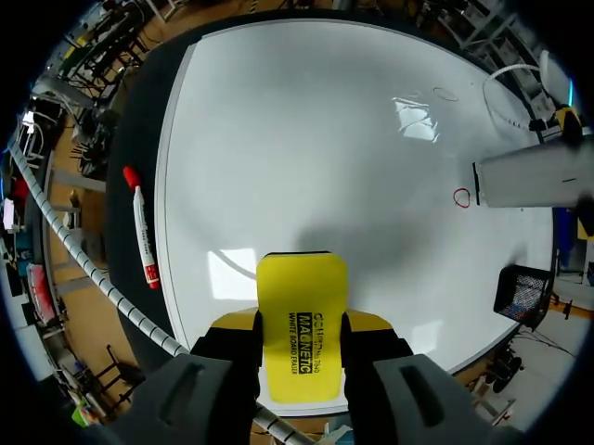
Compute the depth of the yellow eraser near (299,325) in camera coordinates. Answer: 3.6in
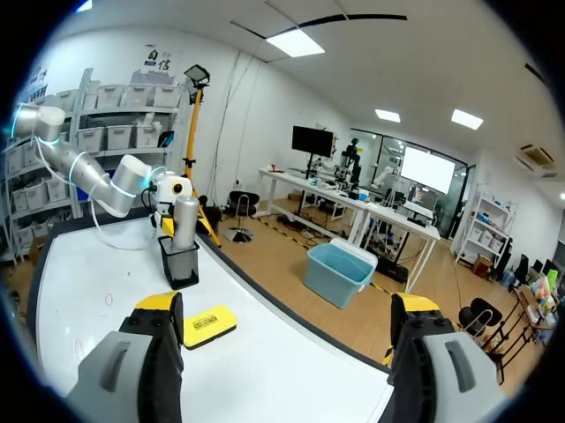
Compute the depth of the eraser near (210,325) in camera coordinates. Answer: 10.0in
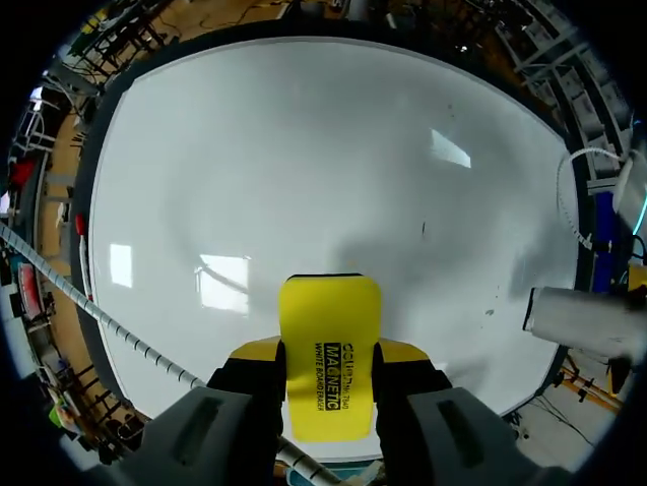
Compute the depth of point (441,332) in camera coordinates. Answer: 7.4in
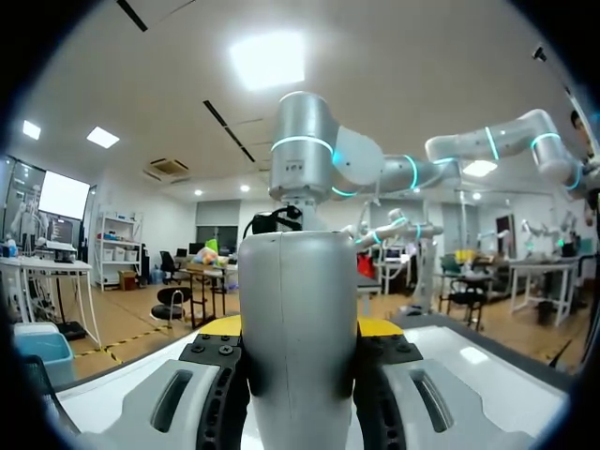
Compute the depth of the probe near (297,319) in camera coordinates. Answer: 2.6in
